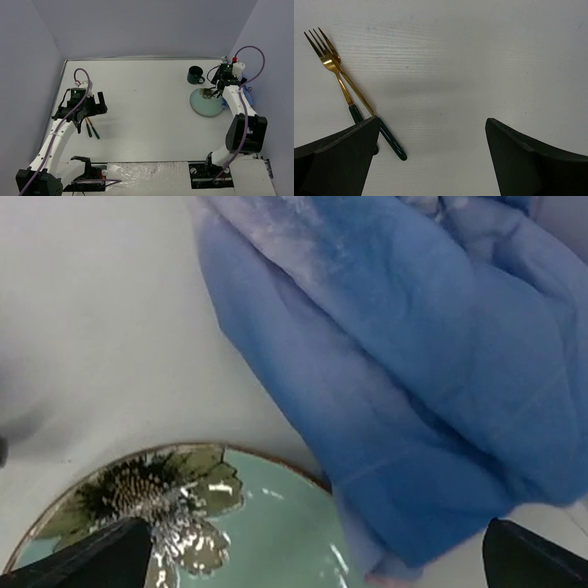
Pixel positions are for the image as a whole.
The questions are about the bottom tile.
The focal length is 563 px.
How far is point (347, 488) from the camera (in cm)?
25.3
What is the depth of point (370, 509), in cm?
25.0
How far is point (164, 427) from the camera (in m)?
0.30
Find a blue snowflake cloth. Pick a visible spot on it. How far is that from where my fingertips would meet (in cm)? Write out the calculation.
Where the fingertips would meet: pixel (312, 530), depth ≈ 14.9 cm
Blue snowflake cloth: pixel (432, 354), depth ≈ 24.9 cm
Forward = object depth − fingertip depth = 24.9 − 14.9 = 10.0 cm
Right of the fingertips ≈ 5.3 cm
Down from the fingertips ≈ -6.4 cm
Straight-line distance = √(forward² + right² + down²) = √(10.0² + 5.3² + (-6.4)²) = 13.0 cm
